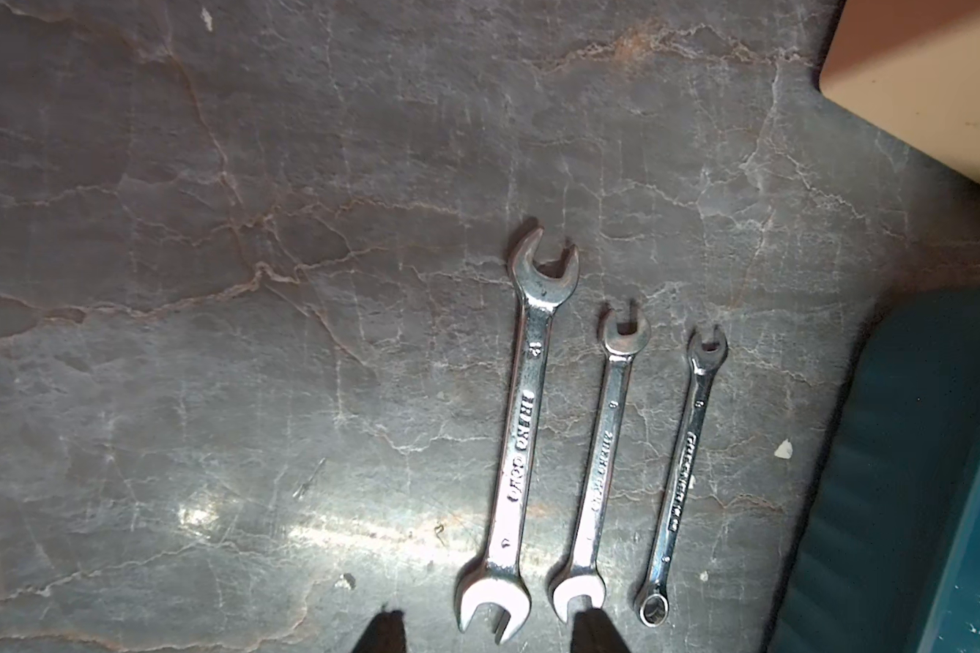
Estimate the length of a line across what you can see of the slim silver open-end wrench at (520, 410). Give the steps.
True size ≈ 12.3 cm
Edges: (492, 604), (540, 273)
Apparent size = sqrt((540 - 492)^2 + (604 - 273)^2) = 334 px
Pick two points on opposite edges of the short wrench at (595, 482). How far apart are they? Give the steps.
True size ≈ 10.2 cm
Edges: (576, 597), (621, 334)
Apparent size = sqrt((621 - 576)^2 + (597 - 334)^2) = 267 px
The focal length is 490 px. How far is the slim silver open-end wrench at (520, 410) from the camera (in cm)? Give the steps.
Depth = focal length * true size / apparent size = 490 * 12.3 / 334 = 18.0 cm
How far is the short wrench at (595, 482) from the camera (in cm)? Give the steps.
Depth = focal length * true size / apparent size = 490 * 10.2 / 267 = 18.7 cm
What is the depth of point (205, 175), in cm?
15.8
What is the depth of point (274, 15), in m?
0.156
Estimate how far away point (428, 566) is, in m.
0.191
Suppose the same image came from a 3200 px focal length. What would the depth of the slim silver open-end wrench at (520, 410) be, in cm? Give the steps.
Depth = focal length * true size / apparent size = 3200 * 12.3 / 334 = 117.8 cm
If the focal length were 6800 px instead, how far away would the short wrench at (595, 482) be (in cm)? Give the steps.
Depth = focal length * true size / apparent size = 6800 * 10.2 / 267 = 259.8 cm
